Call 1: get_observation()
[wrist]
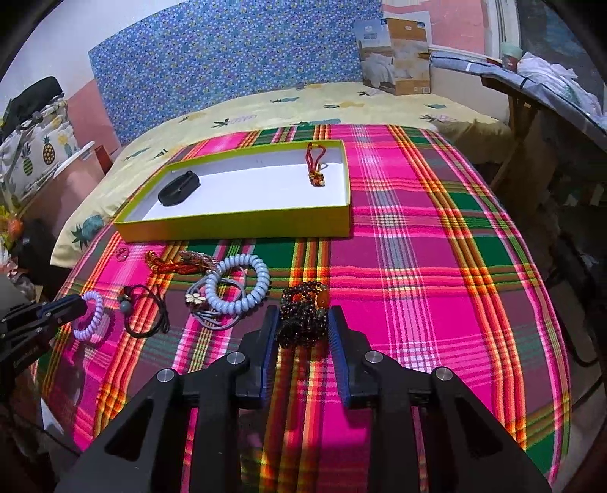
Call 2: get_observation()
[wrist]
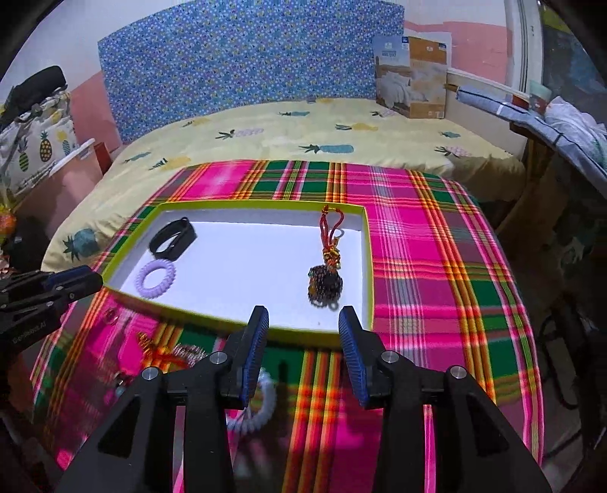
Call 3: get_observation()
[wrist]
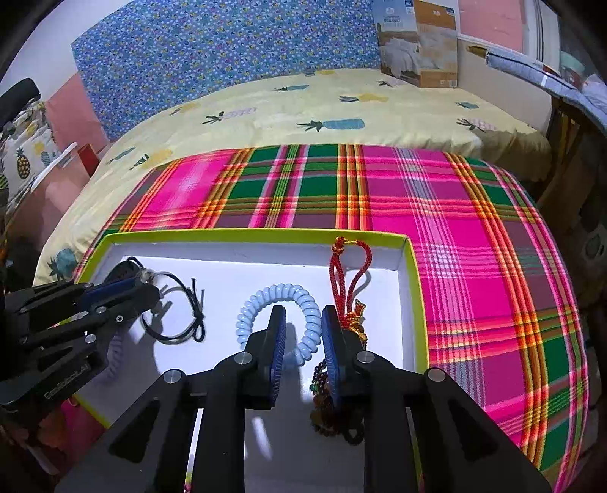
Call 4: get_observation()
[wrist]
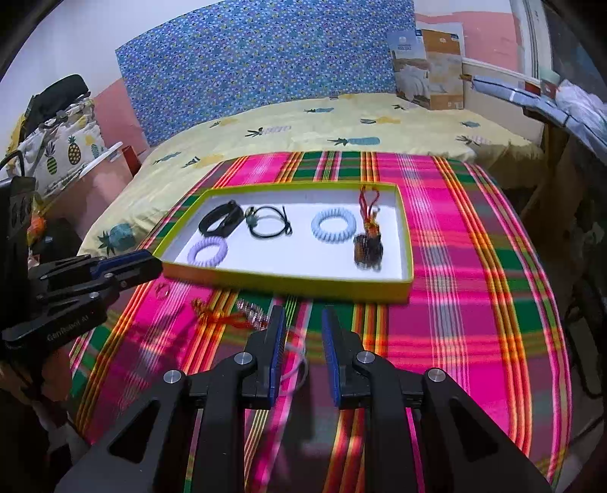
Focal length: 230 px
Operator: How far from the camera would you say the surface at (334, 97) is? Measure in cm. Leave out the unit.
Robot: 122.0
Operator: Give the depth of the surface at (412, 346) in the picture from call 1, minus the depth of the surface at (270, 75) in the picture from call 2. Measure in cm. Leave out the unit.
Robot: -94.4
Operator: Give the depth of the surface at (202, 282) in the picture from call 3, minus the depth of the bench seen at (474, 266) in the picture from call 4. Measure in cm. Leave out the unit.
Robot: -3.2
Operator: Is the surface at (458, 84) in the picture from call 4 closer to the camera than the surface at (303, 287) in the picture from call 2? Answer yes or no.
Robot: No.
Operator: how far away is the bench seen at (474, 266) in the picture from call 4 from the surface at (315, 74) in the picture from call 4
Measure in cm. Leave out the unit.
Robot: 145.6
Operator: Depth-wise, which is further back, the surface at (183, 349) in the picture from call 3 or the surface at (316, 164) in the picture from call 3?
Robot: surface at (316, 164) in the picture from call 3
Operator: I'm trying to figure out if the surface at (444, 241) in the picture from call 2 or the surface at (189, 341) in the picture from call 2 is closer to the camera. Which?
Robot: surface at (189, 341) in the picture from call 2
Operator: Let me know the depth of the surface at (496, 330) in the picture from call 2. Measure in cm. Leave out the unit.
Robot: 16.1
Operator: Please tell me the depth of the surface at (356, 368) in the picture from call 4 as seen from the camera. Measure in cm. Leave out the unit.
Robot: 7.5
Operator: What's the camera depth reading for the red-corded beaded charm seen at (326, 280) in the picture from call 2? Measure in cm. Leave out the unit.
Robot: 19.4
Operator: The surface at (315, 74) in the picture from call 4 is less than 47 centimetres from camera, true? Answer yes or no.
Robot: No.
